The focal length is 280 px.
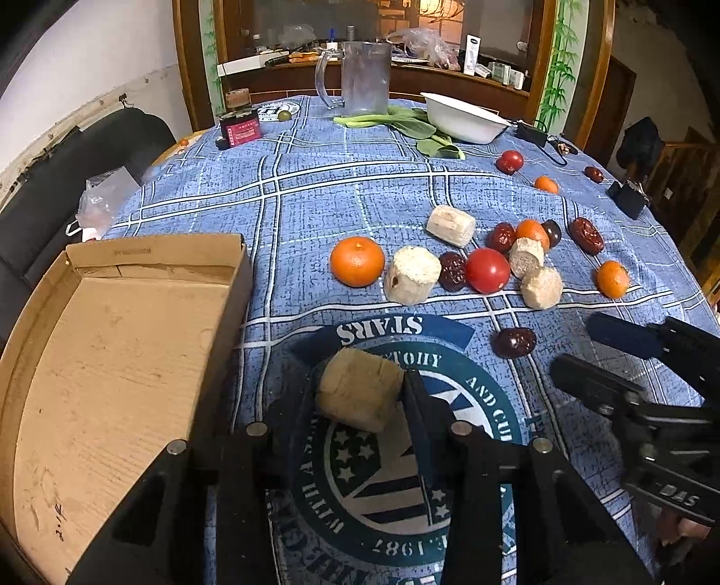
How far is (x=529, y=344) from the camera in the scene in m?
0.14

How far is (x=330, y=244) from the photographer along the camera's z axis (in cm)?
19.4

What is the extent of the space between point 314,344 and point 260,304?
1.75 inches

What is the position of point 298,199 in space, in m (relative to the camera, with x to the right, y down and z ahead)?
(-0.056, -0.095, 0.236)

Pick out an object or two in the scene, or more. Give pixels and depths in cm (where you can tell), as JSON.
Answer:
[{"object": "glass mug", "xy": [365, 77]}, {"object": "red jar", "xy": [241, 130], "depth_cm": 30.4}, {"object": "white bowl", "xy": [463, 117], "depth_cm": 30.3}, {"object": "tomato", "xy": [488, 270], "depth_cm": 15.8}, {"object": "black sofa", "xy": [68, 180]}, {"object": "empty cardboard box", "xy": [113, 360]}]

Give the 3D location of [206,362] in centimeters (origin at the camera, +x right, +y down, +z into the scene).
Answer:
(-6.5, 2.5, 10.2)

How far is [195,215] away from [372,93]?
0.33m

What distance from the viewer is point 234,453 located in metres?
0.06

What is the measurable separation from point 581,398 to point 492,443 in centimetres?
6.7

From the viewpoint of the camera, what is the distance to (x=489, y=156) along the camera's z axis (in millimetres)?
327

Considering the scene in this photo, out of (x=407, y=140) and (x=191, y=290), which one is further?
(x=407, y=140)

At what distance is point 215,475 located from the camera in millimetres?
62

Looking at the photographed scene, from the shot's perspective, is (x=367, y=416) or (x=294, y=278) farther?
(x=294, y=278)

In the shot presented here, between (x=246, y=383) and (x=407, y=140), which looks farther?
(x=407, y=140)

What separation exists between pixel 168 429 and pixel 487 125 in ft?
1.54

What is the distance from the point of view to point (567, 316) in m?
0.17

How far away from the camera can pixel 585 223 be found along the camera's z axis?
0.21 meters

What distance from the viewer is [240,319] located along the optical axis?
152mm
